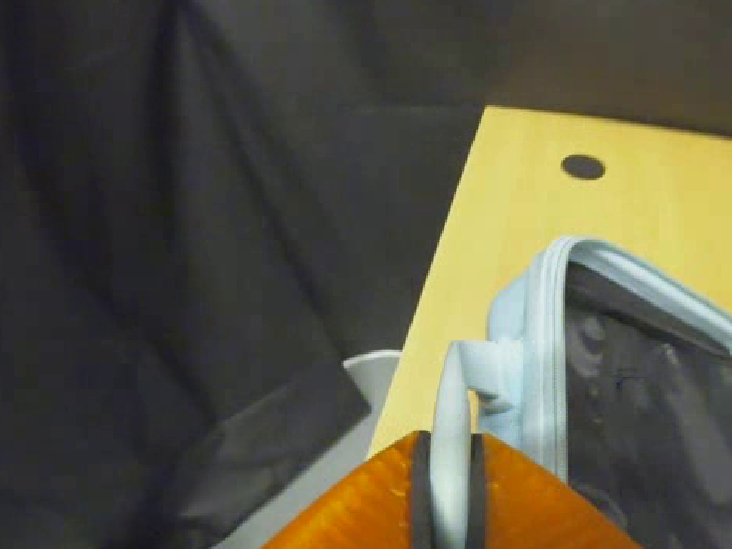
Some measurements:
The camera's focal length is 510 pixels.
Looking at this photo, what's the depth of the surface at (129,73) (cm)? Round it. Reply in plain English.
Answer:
55 cm.
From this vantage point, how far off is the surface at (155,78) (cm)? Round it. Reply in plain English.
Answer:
I'd estimate 59 cm.
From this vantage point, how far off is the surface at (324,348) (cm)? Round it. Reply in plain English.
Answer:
It's about 100 cm away.
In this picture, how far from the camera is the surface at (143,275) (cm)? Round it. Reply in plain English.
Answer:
Somewhere near 69 cm.
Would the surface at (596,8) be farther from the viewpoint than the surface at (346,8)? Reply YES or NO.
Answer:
NO
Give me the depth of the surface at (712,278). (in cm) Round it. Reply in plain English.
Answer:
Maybe 40 cm.
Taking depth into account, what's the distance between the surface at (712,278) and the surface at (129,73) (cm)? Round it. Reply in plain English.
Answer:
Close to 73 cm.
